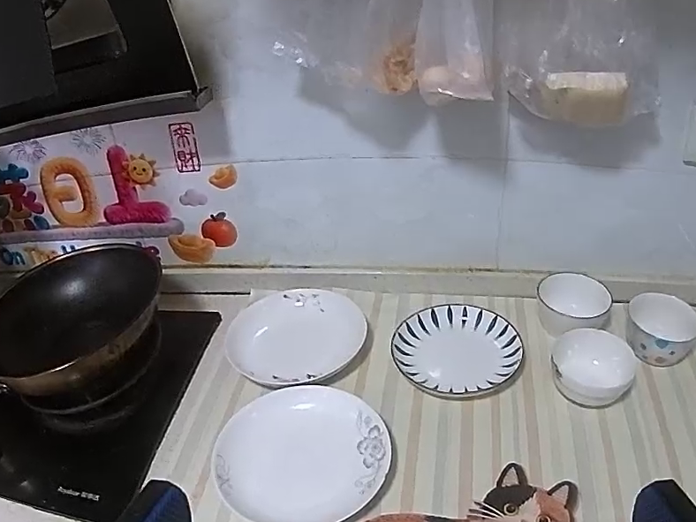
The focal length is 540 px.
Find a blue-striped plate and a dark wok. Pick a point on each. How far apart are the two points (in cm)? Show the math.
Blue-striped plate: at (457, 349), depth ≈ 75.0 cm
Dark wok: at (69, 321), depth ≈ 70.3 cm
Gap across the image ≈ 58.2 cm
Depth gap = 75.0 - 70.3 = 4.7 cm
Distance = √(gap across the image² + depth gap²) = √(58.2² + 4.7²) = 58.4 cm
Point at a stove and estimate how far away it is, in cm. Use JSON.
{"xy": [53, 413], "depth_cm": 61.1}
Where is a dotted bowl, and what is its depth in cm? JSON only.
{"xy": [663, 329], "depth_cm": 71.3}
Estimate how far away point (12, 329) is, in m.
0.64
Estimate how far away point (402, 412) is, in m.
0.66
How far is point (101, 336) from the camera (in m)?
0.70
